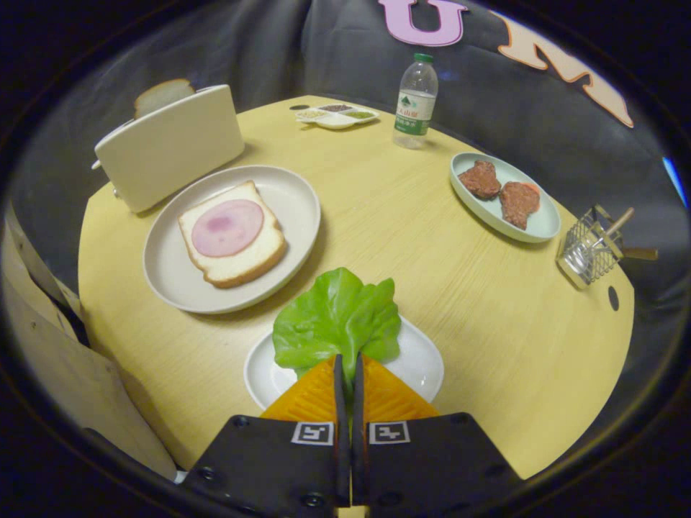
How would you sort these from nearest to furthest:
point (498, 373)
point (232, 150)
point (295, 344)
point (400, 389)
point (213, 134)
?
point (400, 389) → point (295, 344) → point (498, 373) → point (213, 134) → point (232, 150)

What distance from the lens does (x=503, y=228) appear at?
24.6 cm

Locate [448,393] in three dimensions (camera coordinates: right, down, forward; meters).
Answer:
(0.094, 0.142, 0.168)

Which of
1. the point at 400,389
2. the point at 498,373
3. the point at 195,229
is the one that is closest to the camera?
the point at 400,389

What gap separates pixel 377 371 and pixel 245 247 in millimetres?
173

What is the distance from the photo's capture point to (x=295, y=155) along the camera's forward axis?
36.0cm

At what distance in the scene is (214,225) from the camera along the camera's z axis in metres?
0.225

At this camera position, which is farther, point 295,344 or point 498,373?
point 498,373

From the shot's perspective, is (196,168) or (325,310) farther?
(196,168)

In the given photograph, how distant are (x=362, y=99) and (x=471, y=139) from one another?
38.6 cm

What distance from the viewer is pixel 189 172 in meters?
0.281

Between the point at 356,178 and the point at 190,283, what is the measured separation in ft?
0.877

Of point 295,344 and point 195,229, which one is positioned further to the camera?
point 195,229

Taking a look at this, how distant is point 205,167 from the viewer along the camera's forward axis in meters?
0.299

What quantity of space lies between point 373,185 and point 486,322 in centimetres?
24.7

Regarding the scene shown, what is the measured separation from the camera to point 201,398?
0.489 feet

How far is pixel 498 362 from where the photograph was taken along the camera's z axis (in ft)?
0.591

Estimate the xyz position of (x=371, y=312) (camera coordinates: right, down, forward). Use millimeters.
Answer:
(17, 42, 156)

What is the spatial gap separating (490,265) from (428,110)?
0.979ft

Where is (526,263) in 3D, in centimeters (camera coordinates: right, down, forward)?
(23.7, 0.4, 24.4)

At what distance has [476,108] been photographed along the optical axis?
390mm

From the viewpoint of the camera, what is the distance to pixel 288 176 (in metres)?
0.265

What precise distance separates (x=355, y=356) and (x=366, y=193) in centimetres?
24.2
